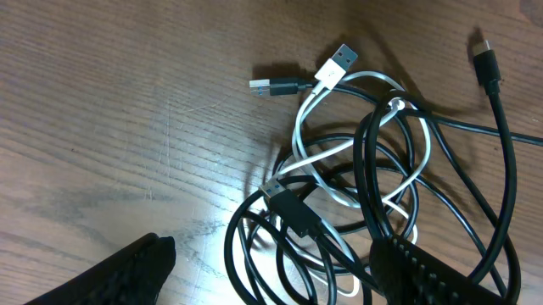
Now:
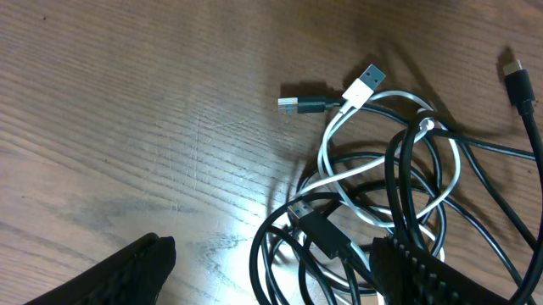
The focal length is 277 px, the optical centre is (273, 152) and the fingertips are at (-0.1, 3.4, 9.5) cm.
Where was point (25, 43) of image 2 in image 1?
out of view
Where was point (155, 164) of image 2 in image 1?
[126, 152]
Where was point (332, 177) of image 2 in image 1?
[306, 159]
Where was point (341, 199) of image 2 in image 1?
[316, 181]
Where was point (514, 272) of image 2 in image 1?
[480, 245]
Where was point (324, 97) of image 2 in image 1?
[296, 78]
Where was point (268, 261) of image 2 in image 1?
[246, 246]
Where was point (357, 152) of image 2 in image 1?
[331, 133]
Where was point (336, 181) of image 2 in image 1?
[310, 164]
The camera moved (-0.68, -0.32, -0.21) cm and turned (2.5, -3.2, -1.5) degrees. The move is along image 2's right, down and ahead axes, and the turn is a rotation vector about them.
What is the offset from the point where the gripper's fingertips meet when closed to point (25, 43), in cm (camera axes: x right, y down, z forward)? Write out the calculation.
Match in image 1: out of view, so can't triangulate
Depth by eye ≈ 18.4 cm
Right of the camera ≈ -16.8 cm
Down from the camera ≈ -7.4 cm
From the fingertips = (right, down, depth) - fingertips = (-16.8, -7.4, 18.4) - (-0.1, 3.4, 9.5) = (-16.7, -10.8, 8.9) cm
Between the fingers? no
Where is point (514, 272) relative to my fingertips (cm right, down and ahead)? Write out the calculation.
Match in image 1: (480, 245)
Lens distortion: small
With the camera's turn undone = (480, 245) rotated by (-2.5, 3.2, 1.5) degrees = (506, 269)
Shift in x = 506 - 514 = -8 px, too small to triangulate
Depth by eye ≈ 19.0 cm
Right of the camera ≈ 16.8 cm
Down from the camera ≈ 8.3 cm
From the fingertips = (right, down, depth) - fingertips = (16.8, 8.3, 19.0) - (-0.1, 3.4, 9.5) = (16.9, 4.9, 9.5) cm
Between the fingers? no
